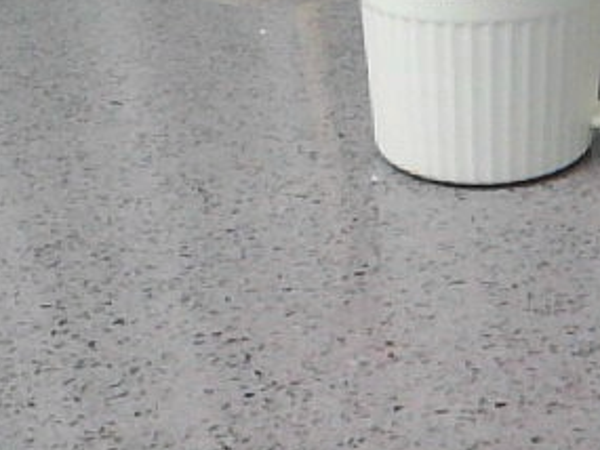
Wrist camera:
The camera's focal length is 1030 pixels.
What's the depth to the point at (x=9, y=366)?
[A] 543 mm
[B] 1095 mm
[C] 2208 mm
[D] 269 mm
[D] 269 mm
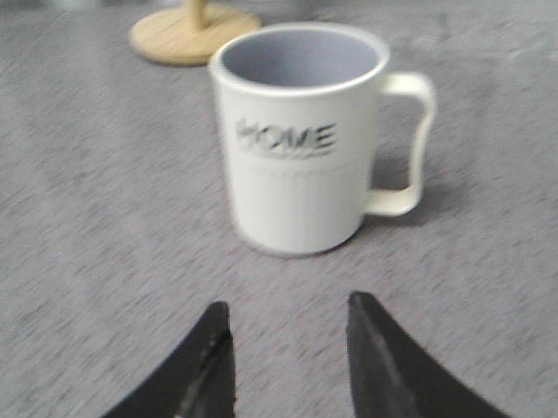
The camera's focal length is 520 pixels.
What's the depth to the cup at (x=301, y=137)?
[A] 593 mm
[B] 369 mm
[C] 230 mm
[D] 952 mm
[C] 230 mm
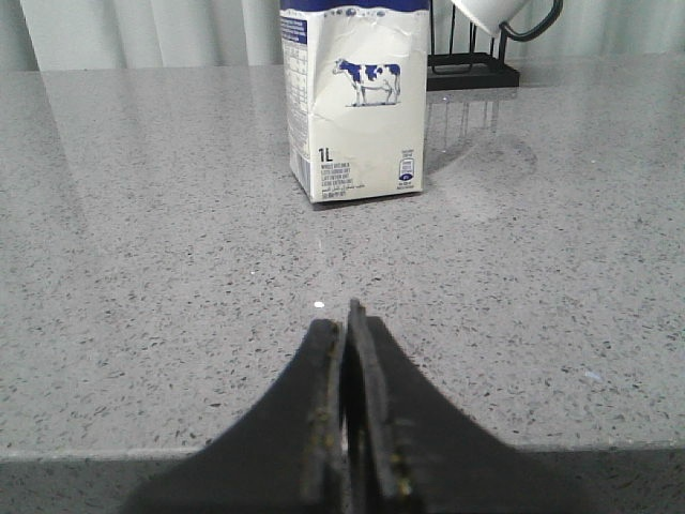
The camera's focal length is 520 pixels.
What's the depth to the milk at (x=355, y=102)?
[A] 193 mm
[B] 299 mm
[B] 299 mm
